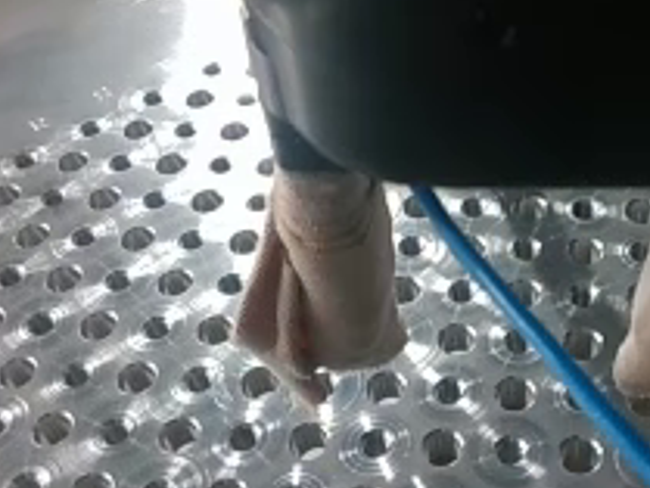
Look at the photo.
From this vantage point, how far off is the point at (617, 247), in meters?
About 0.222 meters
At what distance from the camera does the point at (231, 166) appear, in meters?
About 0.267 meters
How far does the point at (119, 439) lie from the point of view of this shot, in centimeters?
About 21.0 centimeters
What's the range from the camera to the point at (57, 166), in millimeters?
About 278 millimeters
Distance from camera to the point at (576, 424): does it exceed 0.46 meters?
No
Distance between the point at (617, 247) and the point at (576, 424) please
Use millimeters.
About 52 millimeters
